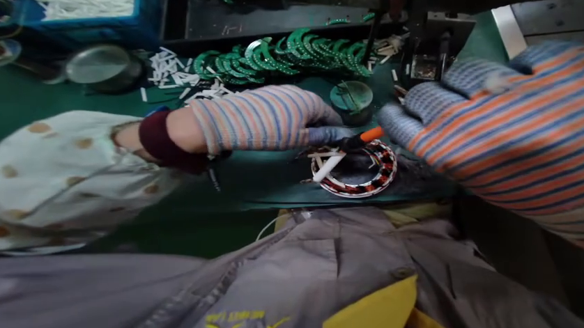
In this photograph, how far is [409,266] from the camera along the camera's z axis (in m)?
0.206

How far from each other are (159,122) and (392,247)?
0.904 feet

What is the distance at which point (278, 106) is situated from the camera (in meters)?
0.171

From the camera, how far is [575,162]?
0.199 feet

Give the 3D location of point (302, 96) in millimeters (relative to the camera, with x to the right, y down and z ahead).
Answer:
(9, -74, 180)

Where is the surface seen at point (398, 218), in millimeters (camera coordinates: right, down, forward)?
(213, 144, 417)

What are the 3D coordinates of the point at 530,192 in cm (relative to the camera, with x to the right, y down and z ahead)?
(9.6, 1.6, 7.4)

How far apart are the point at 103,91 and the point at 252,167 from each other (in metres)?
0.329

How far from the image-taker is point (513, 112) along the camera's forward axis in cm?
6.7

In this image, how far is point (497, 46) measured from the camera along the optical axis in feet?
1.022

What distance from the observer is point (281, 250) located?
24.3 centimetres

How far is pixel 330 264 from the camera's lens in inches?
8.53

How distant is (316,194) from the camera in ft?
1.177

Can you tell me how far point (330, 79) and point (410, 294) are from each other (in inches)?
16.30

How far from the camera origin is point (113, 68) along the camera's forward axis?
16.83 inches
